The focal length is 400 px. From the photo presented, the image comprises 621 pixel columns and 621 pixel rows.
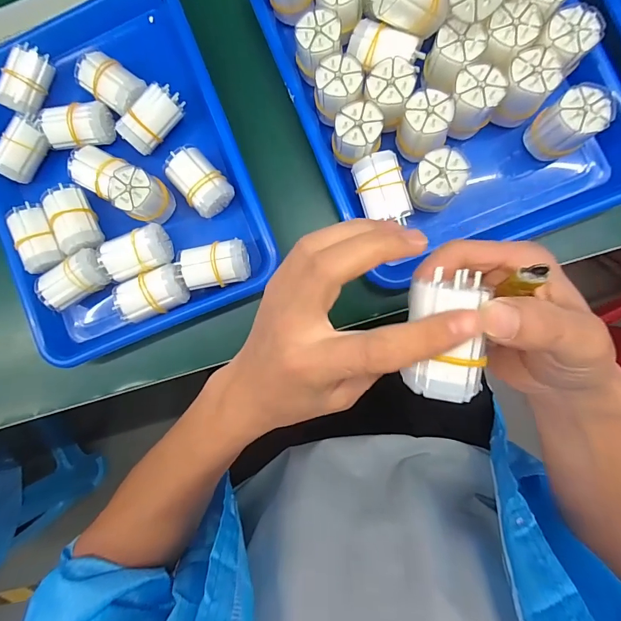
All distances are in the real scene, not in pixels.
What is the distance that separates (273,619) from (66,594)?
0.151 meters

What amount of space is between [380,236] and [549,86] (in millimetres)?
227

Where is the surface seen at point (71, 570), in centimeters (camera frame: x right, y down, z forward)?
(-17.6, 18.6, 29.8)

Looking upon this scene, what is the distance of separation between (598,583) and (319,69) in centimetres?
41.3

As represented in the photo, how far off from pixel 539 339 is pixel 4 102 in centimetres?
49.0

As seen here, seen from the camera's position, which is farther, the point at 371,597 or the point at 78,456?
the point at 78,456

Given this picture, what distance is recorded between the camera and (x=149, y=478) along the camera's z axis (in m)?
0.319

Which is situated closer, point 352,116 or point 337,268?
point 337,268

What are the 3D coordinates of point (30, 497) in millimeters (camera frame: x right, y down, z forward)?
(-680, 441, 966)

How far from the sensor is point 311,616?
0.259 m

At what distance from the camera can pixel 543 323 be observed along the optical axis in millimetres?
192

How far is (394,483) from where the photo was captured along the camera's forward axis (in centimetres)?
41.1

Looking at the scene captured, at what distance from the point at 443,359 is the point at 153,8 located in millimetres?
433

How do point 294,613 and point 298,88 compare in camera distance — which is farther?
point 298,88

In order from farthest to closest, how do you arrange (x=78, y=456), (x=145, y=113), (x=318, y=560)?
(x=78, y=456)
(x=145, y=113)
(x=318, y=560)

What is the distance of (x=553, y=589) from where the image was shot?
0.835ft

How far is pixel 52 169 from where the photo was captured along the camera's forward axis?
0.392m

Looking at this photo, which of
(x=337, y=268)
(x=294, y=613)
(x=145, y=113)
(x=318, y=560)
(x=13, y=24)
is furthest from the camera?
(x=13, y=24)

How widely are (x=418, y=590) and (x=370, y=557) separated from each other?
3.9 centimetres

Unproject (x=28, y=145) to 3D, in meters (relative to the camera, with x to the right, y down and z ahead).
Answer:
(-0.272, -0.162, 0.353)

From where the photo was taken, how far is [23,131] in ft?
1.146

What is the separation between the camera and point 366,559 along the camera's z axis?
0.307 m

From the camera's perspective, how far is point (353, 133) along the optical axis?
1.015ft
